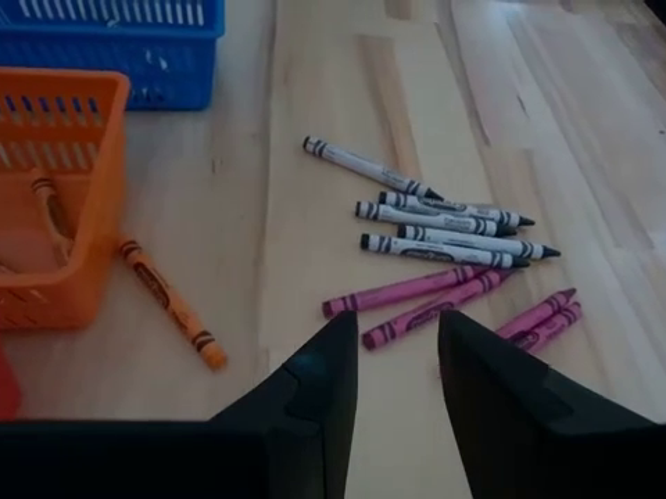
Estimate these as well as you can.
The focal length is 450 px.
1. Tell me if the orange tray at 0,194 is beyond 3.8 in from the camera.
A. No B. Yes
B.
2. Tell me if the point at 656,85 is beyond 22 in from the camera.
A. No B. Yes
A.
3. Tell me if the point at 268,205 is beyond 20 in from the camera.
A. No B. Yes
A.
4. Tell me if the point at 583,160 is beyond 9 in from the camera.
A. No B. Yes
B.
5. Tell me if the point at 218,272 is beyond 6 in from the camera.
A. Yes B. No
A.
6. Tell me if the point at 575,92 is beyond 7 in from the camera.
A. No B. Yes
B.
